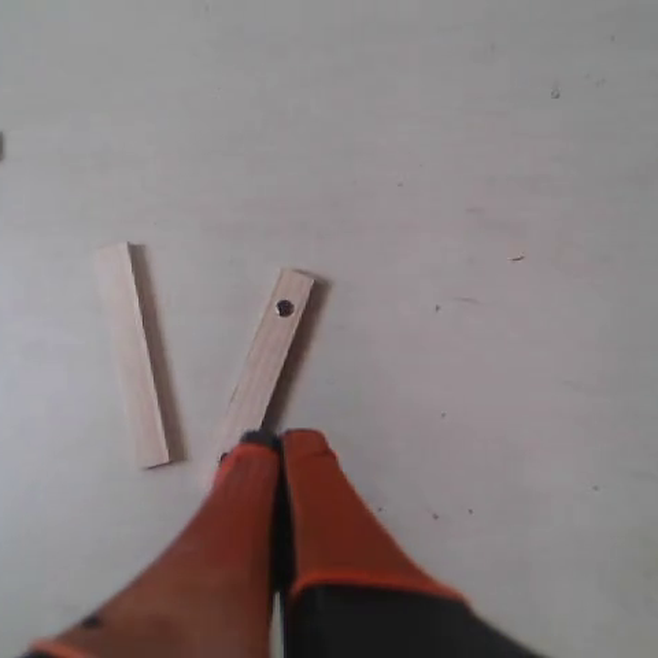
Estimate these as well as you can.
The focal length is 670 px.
To avoid the plain stick near (133,351), the gripper should sidestep right.
If the robot picked up the holed stick near (267,359), it would carry it to the plain stick near (133,351) by moving it to the left in the frame.
